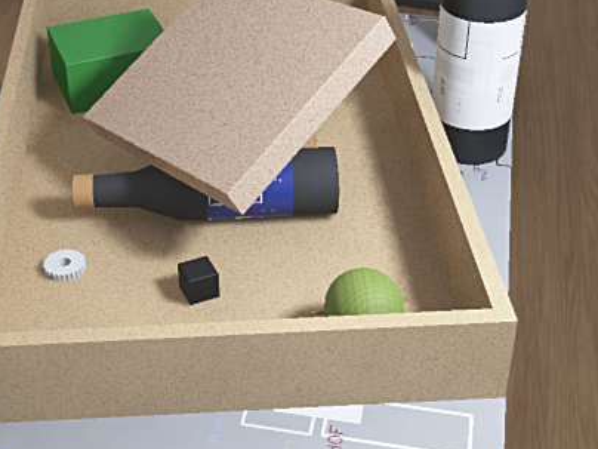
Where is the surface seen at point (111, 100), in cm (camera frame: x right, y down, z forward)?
(-17.2, -11.4, 99.7)

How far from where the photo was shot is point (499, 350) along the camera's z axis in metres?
0.792

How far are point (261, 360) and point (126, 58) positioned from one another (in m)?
0.452

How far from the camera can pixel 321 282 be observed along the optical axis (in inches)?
36.10

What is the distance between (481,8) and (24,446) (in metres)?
0.529

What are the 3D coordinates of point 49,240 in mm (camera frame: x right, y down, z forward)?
(-219, 15, 955)

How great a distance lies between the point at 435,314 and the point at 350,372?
7.4cm

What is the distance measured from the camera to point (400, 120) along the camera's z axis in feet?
3.621

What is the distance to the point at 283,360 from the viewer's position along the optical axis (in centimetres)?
77.9

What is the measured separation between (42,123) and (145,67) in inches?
6.51

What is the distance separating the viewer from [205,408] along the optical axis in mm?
800

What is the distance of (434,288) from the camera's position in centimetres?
91.3

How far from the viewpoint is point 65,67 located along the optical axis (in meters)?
1.091

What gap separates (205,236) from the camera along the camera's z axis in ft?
3.162

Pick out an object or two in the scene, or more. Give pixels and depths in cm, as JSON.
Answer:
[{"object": "bottle", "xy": [185, 202], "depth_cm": 94.5}, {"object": "block", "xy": [199, 280], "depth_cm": 87.9}, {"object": "gear", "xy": [67, 271], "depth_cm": 91.1}]
